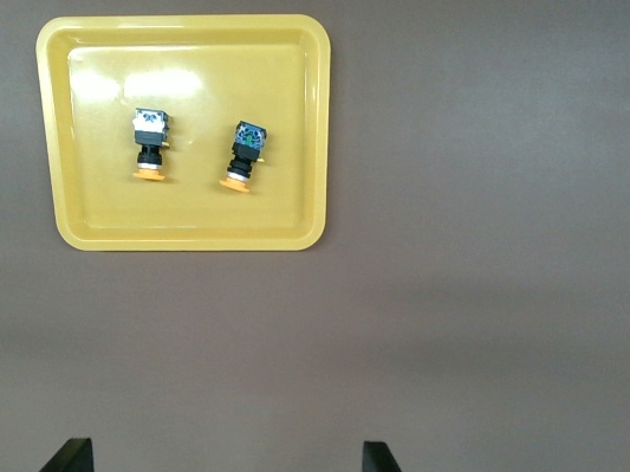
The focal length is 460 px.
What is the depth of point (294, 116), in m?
0.556
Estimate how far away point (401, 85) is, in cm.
54.4
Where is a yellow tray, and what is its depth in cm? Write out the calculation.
Location: (216, 72)
Edge pixels: (47, 133), (327, 131)
Size in pixels = sqrt((327 - 47)^2 + (133 - 131)^2) = 280 px
Physical size: about 33.4 cm
Distance = focal length * physical size / size in pixels = 460 * 33.4 / 280 = 54.9 cm
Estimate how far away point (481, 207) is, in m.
0.577
